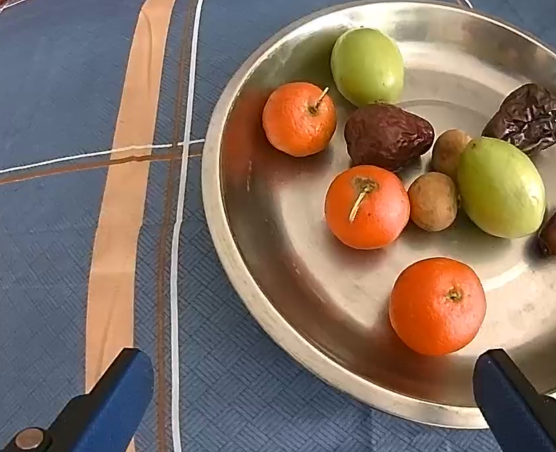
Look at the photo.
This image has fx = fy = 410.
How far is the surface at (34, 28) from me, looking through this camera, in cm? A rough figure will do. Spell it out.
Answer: Twenty-nine centimetres
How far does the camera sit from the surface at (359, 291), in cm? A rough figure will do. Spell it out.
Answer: Eighteen centimetres
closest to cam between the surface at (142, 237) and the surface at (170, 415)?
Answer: The surface at (170, 415)
